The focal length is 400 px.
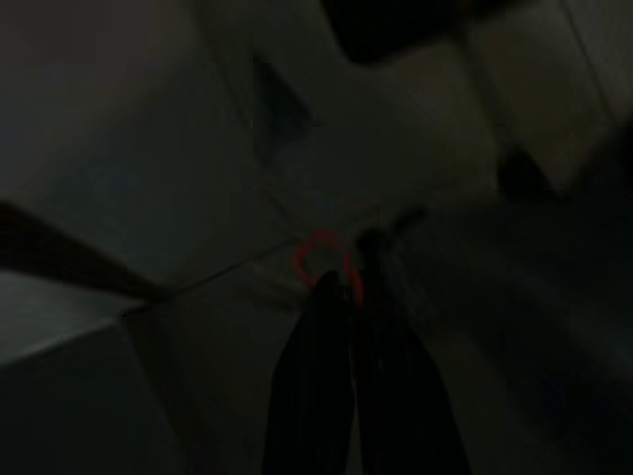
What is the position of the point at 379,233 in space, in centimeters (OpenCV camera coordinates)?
(10.3, -1.2, 65.1)

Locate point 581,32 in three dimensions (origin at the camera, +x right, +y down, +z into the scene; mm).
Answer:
(440, -347, 651)

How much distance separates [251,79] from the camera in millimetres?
659

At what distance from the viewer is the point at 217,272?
0.669 metres

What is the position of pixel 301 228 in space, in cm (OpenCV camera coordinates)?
(-2.5, -2.0, 65.3)

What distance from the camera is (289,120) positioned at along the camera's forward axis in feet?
2.156

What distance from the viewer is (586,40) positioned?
65.1 cm

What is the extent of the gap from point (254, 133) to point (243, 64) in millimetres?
117

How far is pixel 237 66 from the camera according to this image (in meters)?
0.661

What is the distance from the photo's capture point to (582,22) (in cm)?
65.0

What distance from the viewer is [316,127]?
2.160ft

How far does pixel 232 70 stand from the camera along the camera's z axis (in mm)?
662

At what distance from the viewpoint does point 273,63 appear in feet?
2.156
